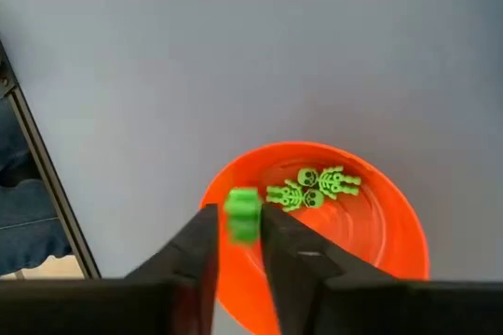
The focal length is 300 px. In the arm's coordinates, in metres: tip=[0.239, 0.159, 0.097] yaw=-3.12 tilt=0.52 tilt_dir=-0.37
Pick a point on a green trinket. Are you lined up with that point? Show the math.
Green trinket: at (241, 214)
Going straight down, the gripper lands at: (245, 214)
Error right in the picture ≈ -0.002 m
Error up in the picture ≈ -0.001 m
Picture right, in the arm's axes = (cos(yaw), sin(yaw)) = (cos(-3.12), sin(-3.12)) = (-1.000, -0.022)
Picture up, in the arm's axes = (-sin(yaw), cos(yaw)) = (0.022, -1.000)
Move = error right × picture right + error up × picture up = -0.002 × (-1.000, -0.022) + (-0.001) × (0.022, -1.000) = (0.002, 0.001) m
Target = tip + move = (0.239, 0.159) + (0.002, 0.001) = (0.241, 0.160) m
Distance to move = √(0.002² + 0.001²) = 0.002 m
Lined up (within 0.02 m)? 0.002 < 0.02, so yes
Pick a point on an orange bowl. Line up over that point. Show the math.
Orange bowl: at (381, 223)
Going straight down, the gripper lands at: (245, 214)
Error right in the picture ≈ 0.048 m
Error up in the picture ≈ -0.026 m
Picture right, in the arm's axes = (cos(yaw), sin(yaw)) = (cos(-3.12), sin(-3.12)) = (-1.000, -0.022)
Picture up, in the arm's axes = (-sin(yaw), cos(yaw)) = (0.022, -1.000)
Move = error right × picture right + error up × picture up = 0.048 × (-1.000, -0.022) + (-0.026) × (0.022, -1.000) = (-0.049, 0.025) m
Target = tip + move = (0.239, 0.159) + (-0.049, 0.025) = (0.190, 0.184) m
Distance to move = √((-0.049)² + 0.025²) = 0.055 m
Lined up already (within 0.02 m)? 0.055 ≥ 0.02, so no
